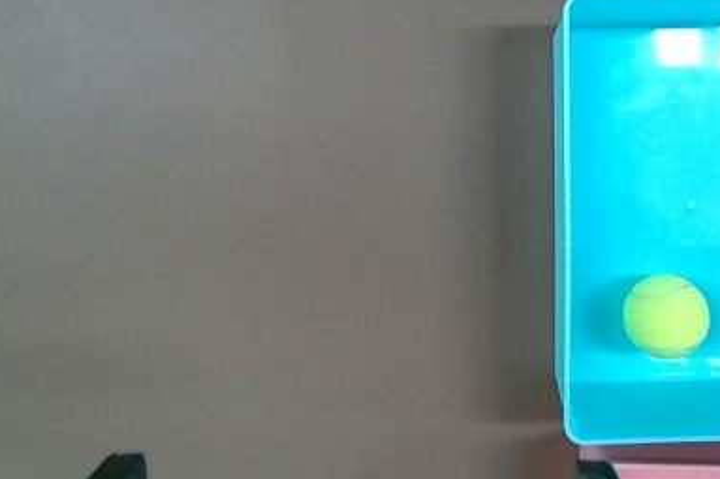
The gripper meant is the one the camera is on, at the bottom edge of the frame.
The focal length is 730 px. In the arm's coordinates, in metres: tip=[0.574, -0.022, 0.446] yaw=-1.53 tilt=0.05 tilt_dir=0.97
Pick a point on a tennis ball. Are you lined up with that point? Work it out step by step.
Tennis ball: at (666, 312)
Where the gripper would land: (418, 237)
Error right in the picture ≈ 0.190 m
Error up in the picture ≈ -0.053 m
Picture right, in the arm's axes = (cos(yaw), sin(yaw)) = (cos(-1.53), sin(-1.53)) = (0.041, -0.999)
Picture up, in the arm's axes = (-sin(yaw), cos(yaw)) = (0.999, 0.041)
Move = error right × picture right + error up × picture up = 0.190 × (0.041, -0.999) + (-0.053) × (0.999, 0.041) = (-0.045, -0.192) m
Goal = tip + move = (0.574, -0.022) + (-0.045, -0.192) = (0.529, -0.214) m
Length of the move = √((-0.045)² + (-0.192)²) = 0.197 m
Lined up (within 0.02 m)? 0.197 ≥ 0.02, so no
